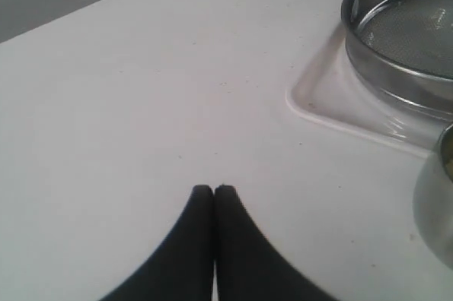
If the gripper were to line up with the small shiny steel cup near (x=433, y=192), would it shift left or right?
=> Right
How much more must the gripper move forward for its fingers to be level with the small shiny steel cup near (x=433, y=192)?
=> 6.1 cm
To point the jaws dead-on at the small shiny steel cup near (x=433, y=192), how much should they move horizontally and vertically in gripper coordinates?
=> Right 11.0 cm and down 3.1 cm
